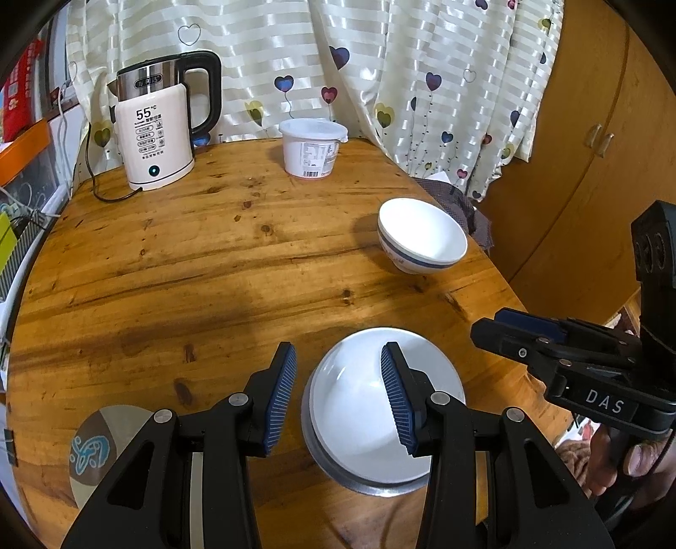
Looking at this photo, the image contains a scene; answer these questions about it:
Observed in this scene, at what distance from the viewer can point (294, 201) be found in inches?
14.87

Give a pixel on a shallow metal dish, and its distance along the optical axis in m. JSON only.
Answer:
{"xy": [372, 488], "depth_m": 0.124}

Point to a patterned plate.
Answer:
[97, 444]

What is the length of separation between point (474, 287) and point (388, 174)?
298mm

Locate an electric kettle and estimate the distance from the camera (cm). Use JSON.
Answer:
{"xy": [159, 126], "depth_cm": 28.7}

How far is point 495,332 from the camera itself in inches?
5.12

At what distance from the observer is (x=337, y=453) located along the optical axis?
130 mm

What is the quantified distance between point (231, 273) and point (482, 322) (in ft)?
0.82

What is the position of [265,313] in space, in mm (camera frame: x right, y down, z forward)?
(-70, 30, 251)

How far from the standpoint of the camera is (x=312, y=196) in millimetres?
393

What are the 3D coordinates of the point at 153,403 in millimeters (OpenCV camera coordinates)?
(-162, 107, 170)

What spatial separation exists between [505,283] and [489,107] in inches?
27.32

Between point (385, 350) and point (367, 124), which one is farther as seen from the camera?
point (367, 124)

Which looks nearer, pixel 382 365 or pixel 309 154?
pixel 382 365

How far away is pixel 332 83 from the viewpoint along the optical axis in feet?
1.70

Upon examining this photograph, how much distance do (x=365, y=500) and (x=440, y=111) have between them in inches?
38.21

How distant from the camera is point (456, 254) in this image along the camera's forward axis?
0.28 m

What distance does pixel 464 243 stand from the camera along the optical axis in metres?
0.28

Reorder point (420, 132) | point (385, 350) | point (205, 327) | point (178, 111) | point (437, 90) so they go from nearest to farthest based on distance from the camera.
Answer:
point (385, 350) < point (205, 327) < point (178, 111) < point (437, 90) < point (420, 132)

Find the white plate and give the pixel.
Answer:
[359,405]

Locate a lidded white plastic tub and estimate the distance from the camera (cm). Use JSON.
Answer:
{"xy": [311, 145], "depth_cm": 36.9}

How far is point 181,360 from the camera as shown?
0.20m
